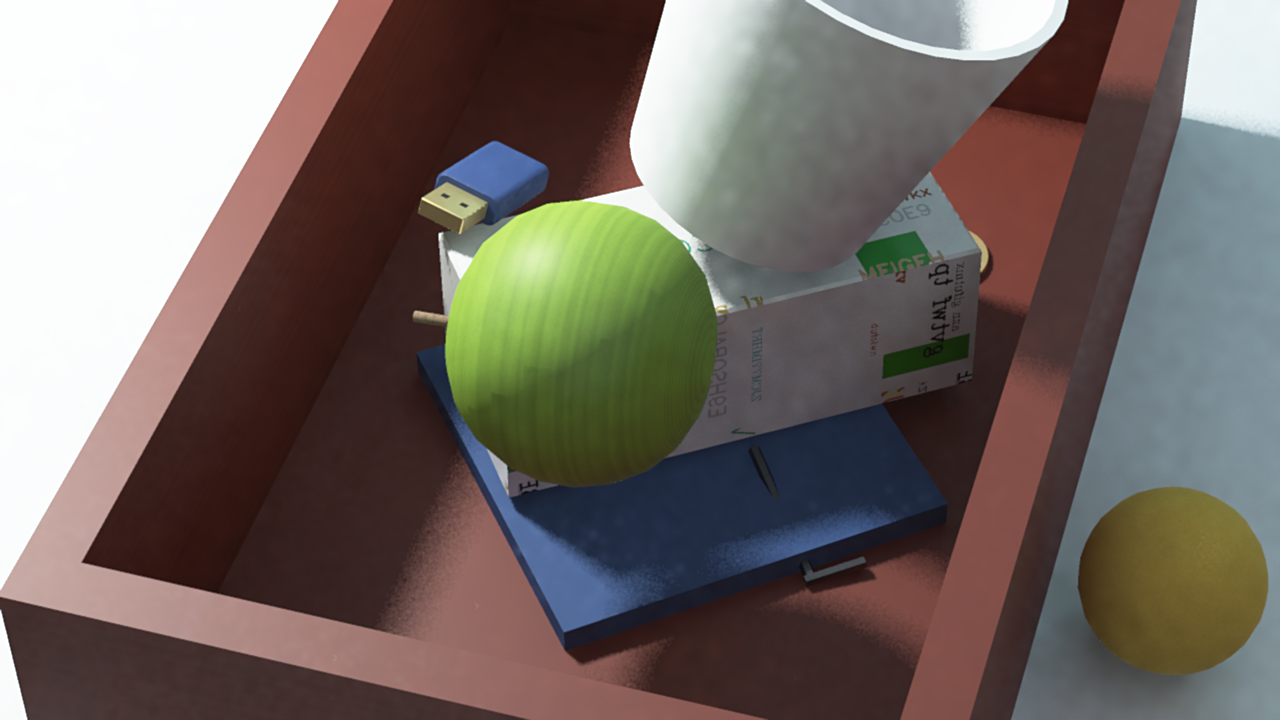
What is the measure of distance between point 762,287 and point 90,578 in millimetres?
178

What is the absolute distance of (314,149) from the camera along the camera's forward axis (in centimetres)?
77.4

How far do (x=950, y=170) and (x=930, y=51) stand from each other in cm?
17.3

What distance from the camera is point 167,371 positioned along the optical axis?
0.720 metres

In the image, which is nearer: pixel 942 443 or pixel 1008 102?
pixel 942 443

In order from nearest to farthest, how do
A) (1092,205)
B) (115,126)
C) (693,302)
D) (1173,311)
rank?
(693,302) → (1092,205) → (1173,311) → (115,126)

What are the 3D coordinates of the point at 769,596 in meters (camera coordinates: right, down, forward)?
(0.030, 0.055, 0.766)

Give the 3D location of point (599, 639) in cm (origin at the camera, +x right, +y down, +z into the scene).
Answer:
(-0.9, 6.5, 75.8)

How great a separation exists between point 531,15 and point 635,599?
219mm

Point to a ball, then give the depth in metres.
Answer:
(1173, 580), 0.722 metres

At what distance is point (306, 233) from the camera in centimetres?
78.0

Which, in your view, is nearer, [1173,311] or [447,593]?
[447,593]

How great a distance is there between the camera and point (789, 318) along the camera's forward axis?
769 millimetres

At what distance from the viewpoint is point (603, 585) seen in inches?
29.95

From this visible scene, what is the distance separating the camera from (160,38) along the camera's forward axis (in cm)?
91.7

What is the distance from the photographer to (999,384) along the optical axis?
81.3 cm

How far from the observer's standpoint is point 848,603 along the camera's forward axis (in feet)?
2.508

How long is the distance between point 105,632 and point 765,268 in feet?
0.614
